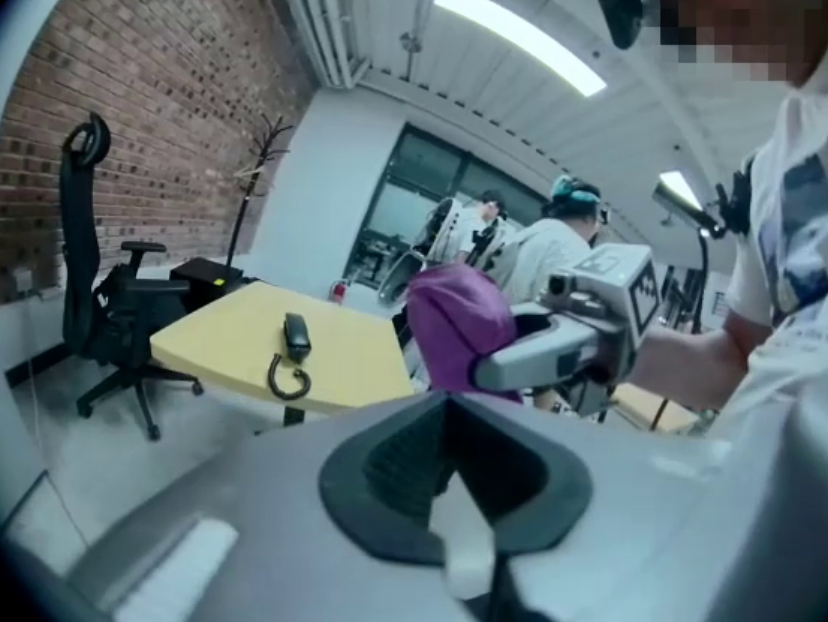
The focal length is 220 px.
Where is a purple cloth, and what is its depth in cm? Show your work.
Pixel: (458, 315)
Endpoints: (418, 344), (511, 313)
Apparent span = sqrt((511 - 418)^2 + (344 - 313)^2) = 98 px
Physical span: about 6.9 cm
Depth = focal length * physical span / apparent span = 220 * 6.9 / 98 = 15.5 cm
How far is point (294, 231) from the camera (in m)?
2.236
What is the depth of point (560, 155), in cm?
230.8
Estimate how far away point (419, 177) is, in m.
2.695
